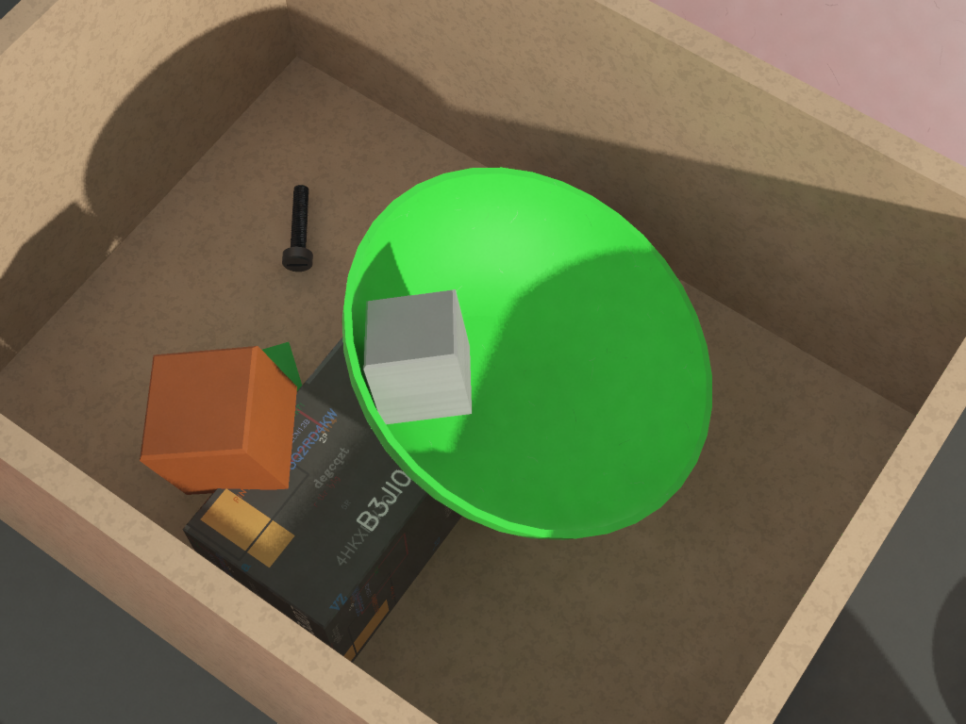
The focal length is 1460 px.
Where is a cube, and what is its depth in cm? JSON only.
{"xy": [219, 420], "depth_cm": 57.0}
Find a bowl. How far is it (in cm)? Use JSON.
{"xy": [542, 354], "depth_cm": 62.5}
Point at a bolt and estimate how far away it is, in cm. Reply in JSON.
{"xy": [298, 238], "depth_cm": 73.1}
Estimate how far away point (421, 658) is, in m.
0.647
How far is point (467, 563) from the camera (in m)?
0.666
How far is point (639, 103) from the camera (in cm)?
63.5
